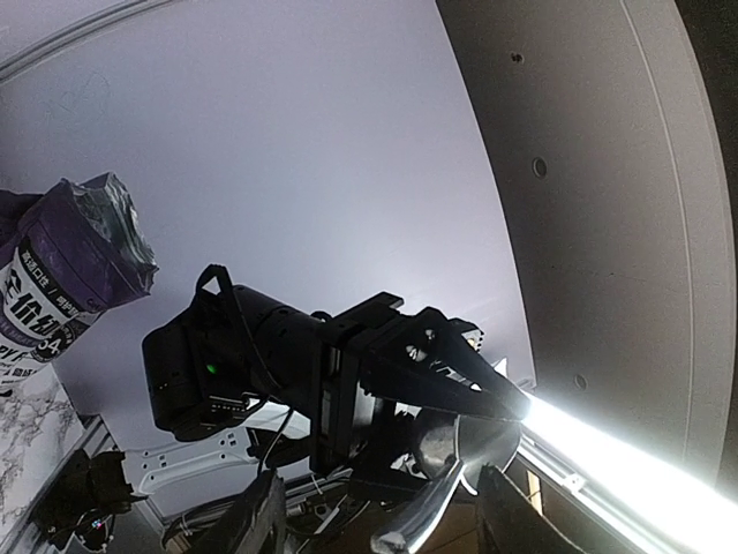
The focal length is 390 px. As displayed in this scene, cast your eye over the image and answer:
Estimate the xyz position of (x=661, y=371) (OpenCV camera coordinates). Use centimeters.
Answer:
(140.3, 42.3, 153.3)

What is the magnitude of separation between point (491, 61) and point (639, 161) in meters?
1.052

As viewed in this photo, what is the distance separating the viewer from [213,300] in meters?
0.252

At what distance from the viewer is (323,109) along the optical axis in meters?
0.672

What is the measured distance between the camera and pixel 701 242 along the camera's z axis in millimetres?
1177

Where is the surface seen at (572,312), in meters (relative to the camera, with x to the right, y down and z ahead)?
(1.143, 0.159, 2.073)

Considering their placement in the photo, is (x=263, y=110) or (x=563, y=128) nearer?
(x=263, y=110)

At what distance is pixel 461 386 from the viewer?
17.1 centimetres

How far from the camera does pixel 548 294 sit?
222.9 centimetres

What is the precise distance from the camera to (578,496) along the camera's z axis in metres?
0.445

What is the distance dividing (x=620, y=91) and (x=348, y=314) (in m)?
1.717

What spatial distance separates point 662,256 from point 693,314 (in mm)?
293

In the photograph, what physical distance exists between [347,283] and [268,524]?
2.137 feet

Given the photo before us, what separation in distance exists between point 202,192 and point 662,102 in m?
1.603

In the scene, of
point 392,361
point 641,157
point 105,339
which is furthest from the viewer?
point 641,157

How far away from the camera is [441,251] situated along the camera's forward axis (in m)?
0.774

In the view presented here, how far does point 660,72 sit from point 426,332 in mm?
1617

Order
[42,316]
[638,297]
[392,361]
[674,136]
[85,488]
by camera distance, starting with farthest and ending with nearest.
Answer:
[638,297] > [674,136] > [85,488] > [42,316] > [392,361]

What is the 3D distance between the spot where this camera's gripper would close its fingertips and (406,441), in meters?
0.091

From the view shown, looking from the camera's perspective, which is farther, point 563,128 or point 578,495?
point 563,128

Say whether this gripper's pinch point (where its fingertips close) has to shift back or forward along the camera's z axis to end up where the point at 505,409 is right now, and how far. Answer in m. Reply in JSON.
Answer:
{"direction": "forward", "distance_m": 0.075}

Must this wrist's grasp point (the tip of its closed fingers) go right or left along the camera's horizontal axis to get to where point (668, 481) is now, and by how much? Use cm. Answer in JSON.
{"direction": "right", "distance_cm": 37.8}

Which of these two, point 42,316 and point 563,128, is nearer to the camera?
point 42,316

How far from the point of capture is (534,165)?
196.8 cm

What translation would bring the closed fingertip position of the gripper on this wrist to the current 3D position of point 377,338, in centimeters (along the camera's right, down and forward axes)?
(0.0, -2.9, 8.3)

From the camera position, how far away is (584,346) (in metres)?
2.061

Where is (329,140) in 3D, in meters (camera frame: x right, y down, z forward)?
(-0.087, -0.267, 0.684)
